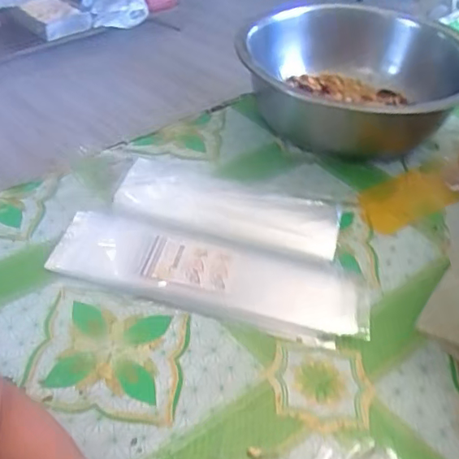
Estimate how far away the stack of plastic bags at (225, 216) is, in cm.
67.4
